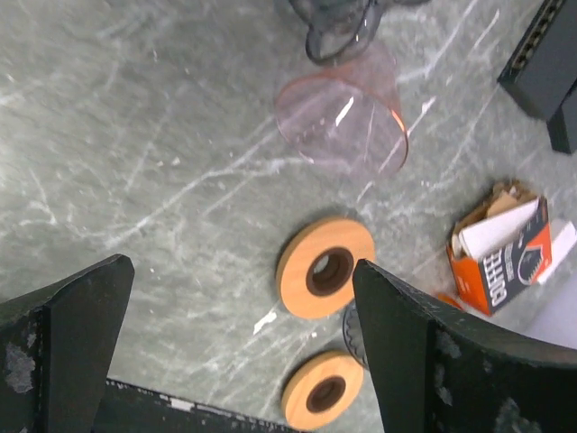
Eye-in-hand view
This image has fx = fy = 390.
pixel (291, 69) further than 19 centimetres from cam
Yes.
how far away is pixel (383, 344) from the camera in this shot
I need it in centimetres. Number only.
11.7
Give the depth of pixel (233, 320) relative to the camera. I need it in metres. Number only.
0.415
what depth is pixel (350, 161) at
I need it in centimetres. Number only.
41.2
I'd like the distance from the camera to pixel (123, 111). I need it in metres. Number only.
0.283
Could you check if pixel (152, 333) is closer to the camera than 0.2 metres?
No.
